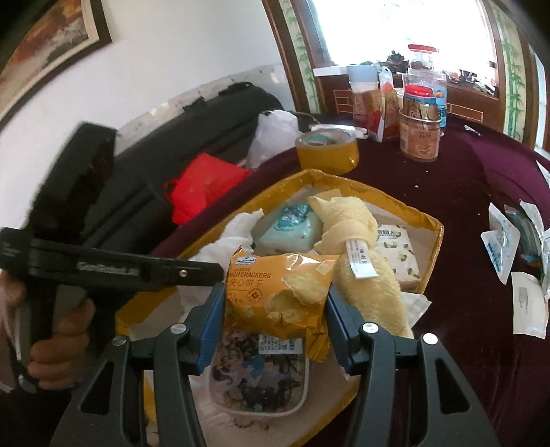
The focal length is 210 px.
Question: Tell me the distance between the camera and the shallow yellow cardboard tray at <406, 210>.
Answer: Looking through the camera, the shallow yellow cardboard tray at <406, 210> is about 19.1 cm away.

Question: What's the camera depth reading for the orange cheese-cracker packet at <275, 292>?
Answer: Measured from the camera, the orange cheese-cracker packet at <275, 292> is 10.2 cm away.

Question: What's the range from the camera to the rolled yellow towel at <358, 261>?
Answer: In camera coordinates, the rolled yellow towel at <358, 261> has a depth of 11.8 cm.

Question: i need the depth for point <143, 322>
Answer: The distance from the camera to point <143, 322> is 17.9 cm.

